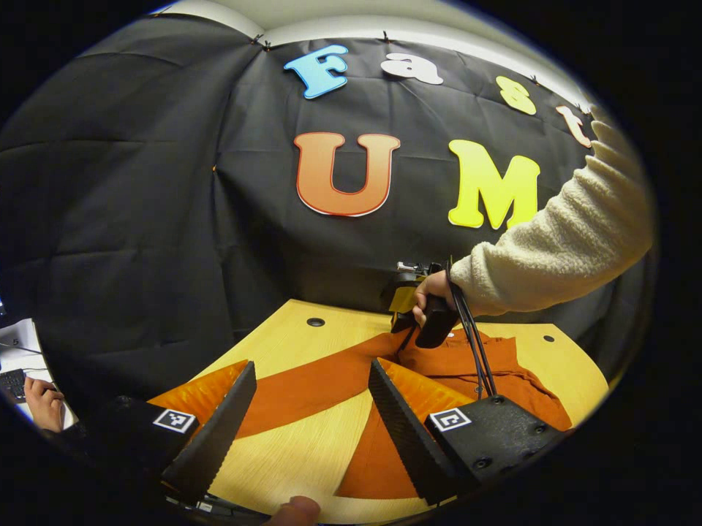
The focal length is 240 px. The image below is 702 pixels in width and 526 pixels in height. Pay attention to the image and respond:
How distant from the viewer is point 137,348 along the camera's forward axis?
0.465m

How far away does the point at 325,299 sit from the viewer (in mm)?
781

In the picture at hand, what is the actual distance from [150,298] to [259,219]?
0.455 metres

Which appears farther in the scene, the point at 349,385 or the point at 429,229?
the point at 429,229

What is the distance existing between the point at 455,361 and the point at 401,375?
0.450 m

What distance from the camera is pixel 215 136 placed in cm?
58.4

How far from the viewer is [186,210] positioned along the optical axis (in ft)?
1.870

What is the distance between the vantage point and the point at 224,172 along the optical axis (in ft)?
2.064

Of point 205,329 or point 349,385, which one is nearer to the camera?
point 349,385

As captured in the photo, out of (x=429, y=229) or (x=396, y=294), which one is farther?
(x=429, y=229)

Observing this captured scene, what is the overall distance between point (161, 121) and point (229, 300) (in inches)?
29.35

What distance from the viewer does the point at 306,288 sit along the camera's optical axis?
77.8 cm

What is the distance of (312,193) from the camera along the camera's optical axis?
65.7 centimetres

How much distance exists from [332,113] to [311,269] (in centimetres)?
60.1

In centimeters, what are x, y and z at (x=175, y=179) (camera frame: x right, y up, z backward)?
(-51.2, 29.6, -51.2)

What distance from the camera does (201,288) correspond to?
25.31 inches

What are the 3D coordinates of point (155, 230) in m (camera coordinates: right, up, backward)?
(-0.554, 0.114, -0.494)
